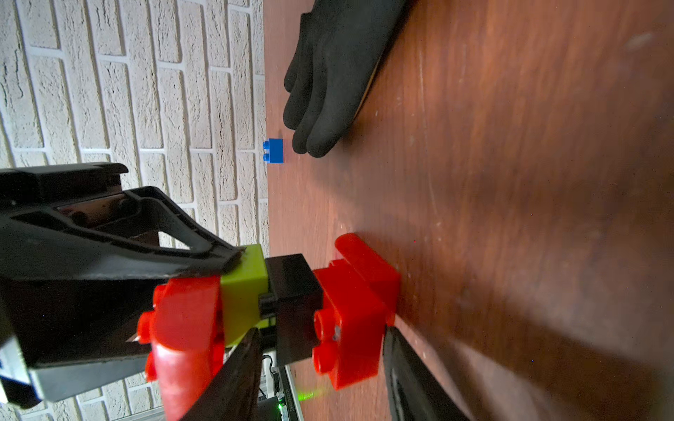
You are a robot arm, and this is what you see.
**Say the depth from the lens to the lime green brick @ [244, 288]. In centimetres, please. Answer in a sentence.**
The lime green brick @ [244, 288] lies at roughly 10.8 centimetres from the camera.

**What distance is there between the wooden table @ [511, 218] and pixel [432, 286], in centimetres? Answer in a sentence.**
Between the wooden table @ [511, 218] and pixel [432, 286], the distance is 3.6 centimetres.

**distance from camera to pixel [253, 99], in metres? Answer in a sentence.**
Pixel [253, 99] sits 0.536 metres from the camera.

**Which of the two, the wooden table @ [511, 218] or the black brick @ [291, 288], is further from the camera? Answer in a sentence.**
Given the wooden table @ [511, 218] and the black brick @ [291, 288], the farther one from the lens is the black brick.

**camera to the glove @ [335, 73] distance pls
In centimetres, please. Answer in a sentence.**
Seen from the camera, the glove @ [335, 73] lies at a depth of 10.8 centimetres.

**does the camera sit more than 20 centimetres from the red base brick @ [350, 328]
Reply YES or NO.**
NO

